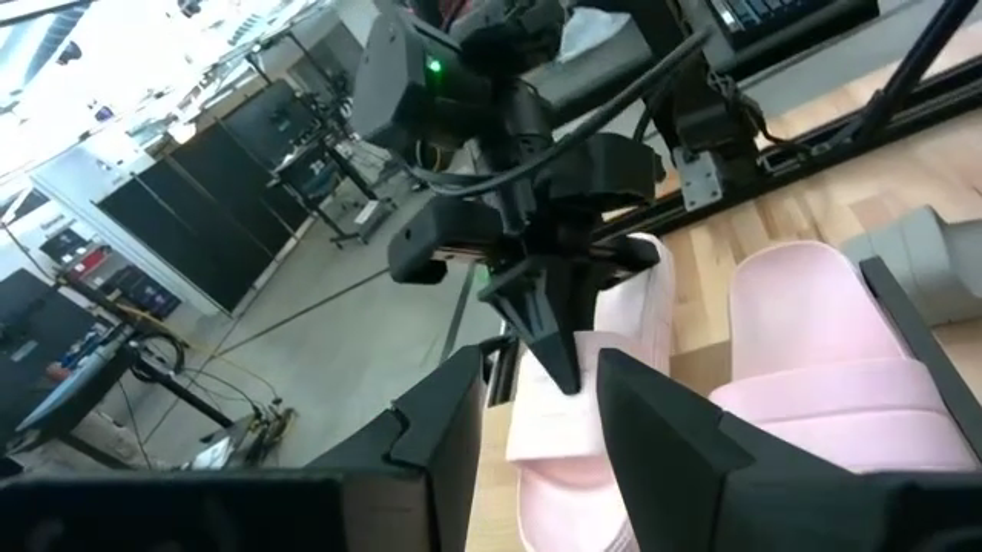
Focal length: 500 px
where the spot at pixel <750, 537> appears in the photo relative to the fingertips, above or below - below
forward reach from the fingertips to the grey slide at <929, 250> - 28.3 cm
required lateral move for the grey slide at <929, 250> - right
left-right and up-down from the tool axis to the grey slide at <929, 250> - right: 33.6 cm, down: 5.6 cm
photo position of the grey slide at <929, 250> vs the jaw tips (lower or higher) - higher
